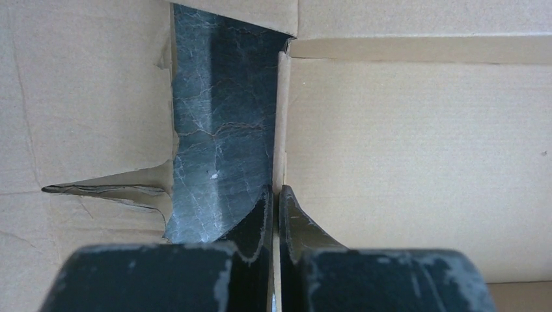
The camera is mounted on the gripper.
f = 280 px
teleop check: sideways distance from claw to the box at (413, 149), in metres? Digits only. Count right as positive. 0.097
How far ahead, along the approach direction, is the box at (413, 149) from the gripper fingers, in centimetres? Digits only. 5.0
